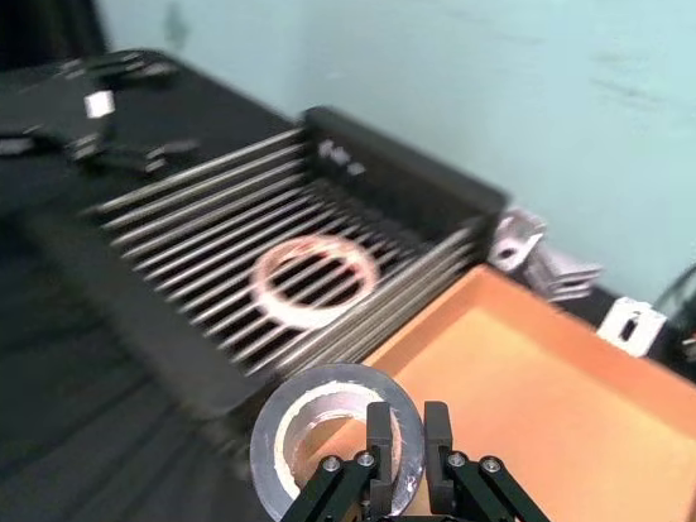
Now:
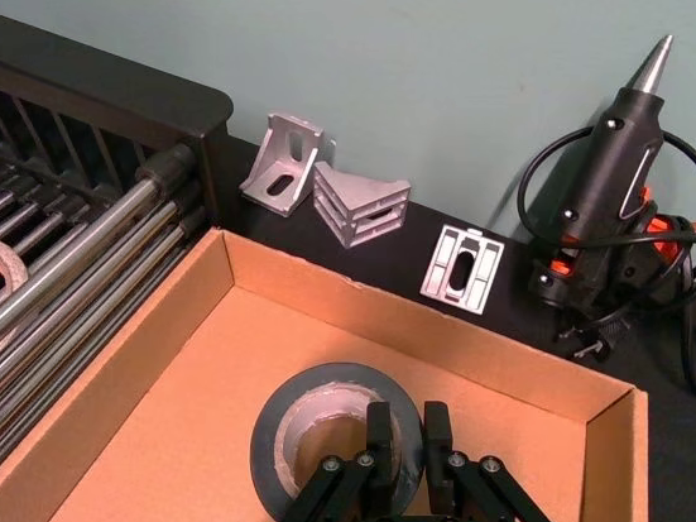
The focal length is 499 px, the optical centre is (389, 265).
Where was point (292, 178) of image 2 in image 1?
[514, 251]
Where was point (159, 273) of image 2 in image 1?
[445, 285]
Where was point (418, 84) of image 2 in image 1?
[616, 205]
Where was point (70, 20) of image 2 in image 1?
[388, 134]
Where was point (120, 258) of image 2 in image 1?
[439, 269]
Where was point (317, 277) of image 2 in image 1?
[535, 308]
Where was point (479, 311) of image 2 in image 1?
[637, 356]
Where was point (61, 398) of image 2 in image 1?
[401, 332]
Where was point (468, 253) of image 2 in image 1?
[632, 320]
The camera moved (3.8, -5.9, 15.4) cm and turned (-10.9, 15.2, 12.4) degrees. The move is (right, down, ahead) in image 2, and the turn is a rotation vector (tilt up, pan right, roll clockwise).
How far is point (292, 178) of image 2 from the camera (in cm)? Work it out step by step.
In image 1: (514, 251)
Lens distortion: small
Without the rotation = (514, 251) rotated by (10.9, -15.2, -12.4) degrees = (365, 144)
Disparity in x = 365 - 292 = 73 px
Pixels from centre = 365 - 389 = -24 px
Depth = (focal length × move right - pixels from centre × move ahead) / disparity = (499 × 3.8 - (-24) × 15.4) / 73 = (1896.2 - (-369.6)) / 73 = 2265.8 / 73 = 31.0 cm
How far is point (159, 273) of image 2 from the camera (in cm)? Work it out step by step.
In image 1: (445, 285)
Lens distortion: small
Without the rotation = (445, 285) rotated by (10.9, -15.2, -12.4) degrees = (305, 191)
Disparity in x = 305 - 159 = 146 px
Pixels from centre = 305 - 389 = -84 px
Depth = (focal length × move right - pixels from centre × move ahead) / disparity = (499 × 3.8 - (-84) × 15.4) / 146 = (1896.2 - (-1293.6)) / 146 = 3189.8 / 146 = 21.8 cm
